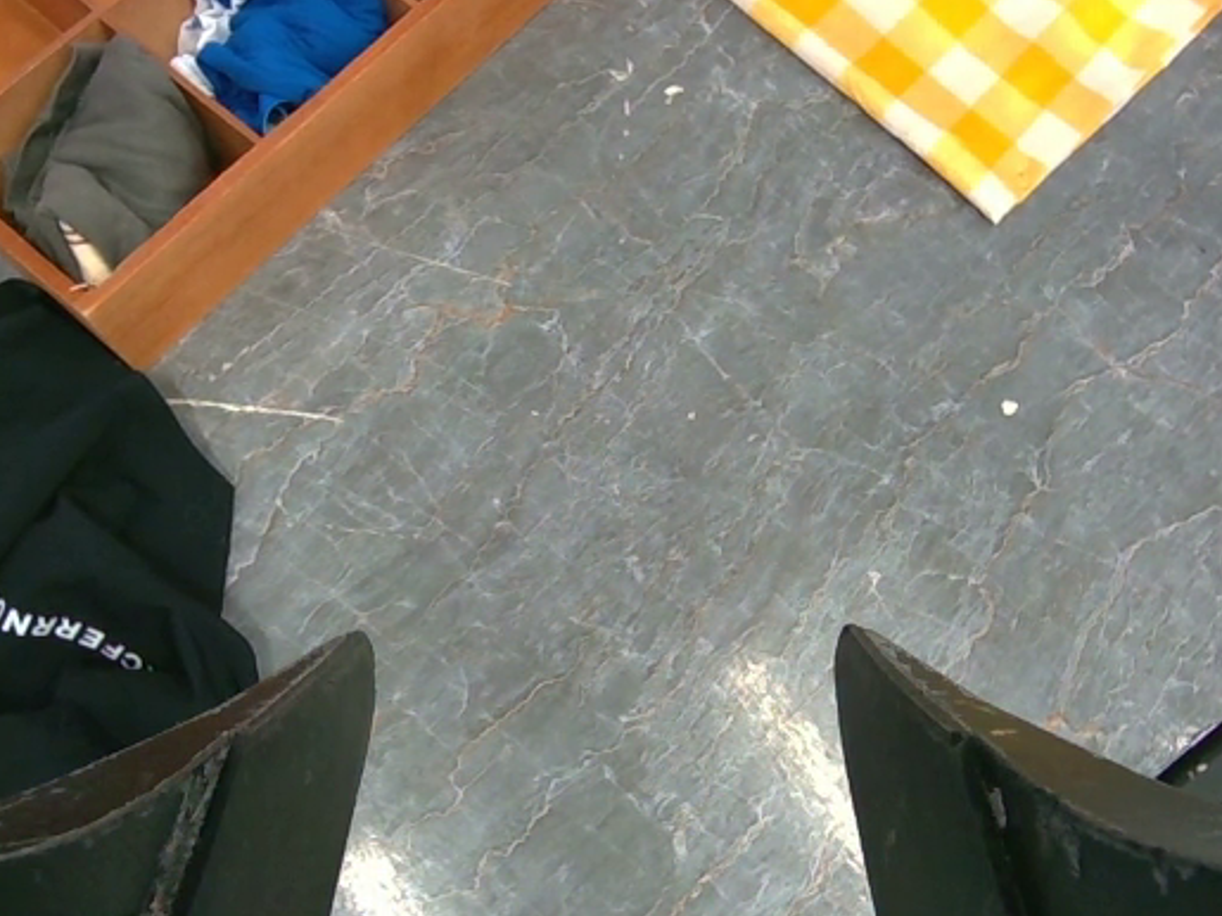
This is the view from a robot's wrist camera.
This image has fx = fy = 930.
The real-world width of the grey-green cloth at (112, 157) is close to 7.6 cm.
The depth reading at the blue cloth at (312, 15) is 34.9 cm.
